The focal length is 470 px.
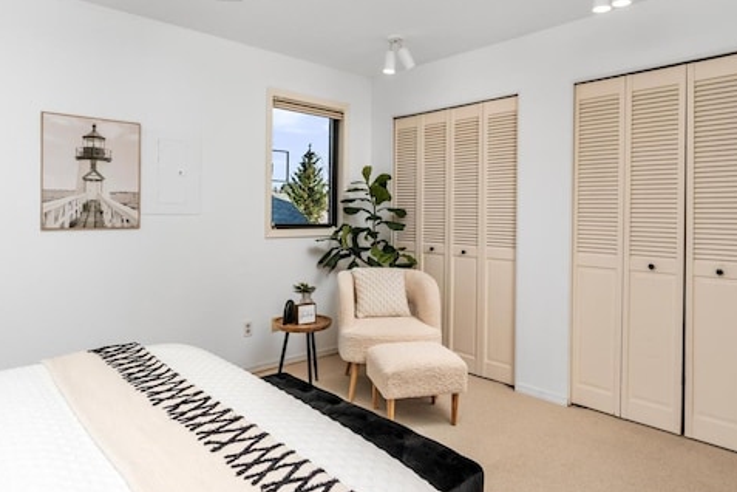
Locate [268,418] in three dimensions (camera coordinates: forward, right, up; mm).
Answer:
(1412, -294, -500)

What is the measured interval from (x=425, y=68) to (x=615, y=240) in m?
2.03

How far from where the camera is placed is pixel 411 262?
3.89 metres

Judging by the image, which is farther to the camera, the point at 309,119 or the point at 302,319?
the point at 309,119

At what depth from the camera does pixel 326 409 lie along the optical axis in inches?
81.8

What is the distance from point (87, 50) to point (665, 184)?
353 cm

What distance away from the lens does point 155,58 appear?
10.0 feet

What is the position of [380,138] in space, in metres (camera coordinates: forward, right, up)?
(4.34, 0.11, 1.00)

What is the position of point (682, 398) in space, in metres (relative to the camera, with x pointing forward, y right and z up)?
(2.78, 1.79, -0.86)

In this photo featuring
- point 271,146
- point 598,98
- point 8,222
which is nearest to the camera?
point 8,222

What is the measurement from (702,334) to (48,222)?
3.76m

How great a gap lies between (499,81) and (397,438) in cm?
267

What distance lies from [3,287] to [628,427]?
11.9 feet

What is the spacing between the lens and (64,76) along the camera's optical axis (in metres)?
2.70

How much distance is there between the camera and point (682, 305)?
276cm

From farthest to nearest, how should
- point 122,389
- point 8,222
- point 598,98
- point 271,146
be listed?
point 271,146 > point 598,98 > point 8,222 > point 122,389

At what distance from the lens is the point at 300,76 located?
3849mm

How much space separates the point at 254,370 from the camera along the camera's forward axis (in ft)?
12.1

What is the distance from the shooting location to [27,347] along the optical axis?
268cm

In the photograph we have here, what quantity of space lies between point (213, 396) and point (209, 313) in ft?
6.47

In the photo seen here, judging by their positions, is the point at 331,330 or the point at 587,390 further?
the point at 331,330

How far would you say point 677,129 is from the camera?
2.73 metres

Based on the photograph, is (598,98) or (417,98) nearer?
(598,98)
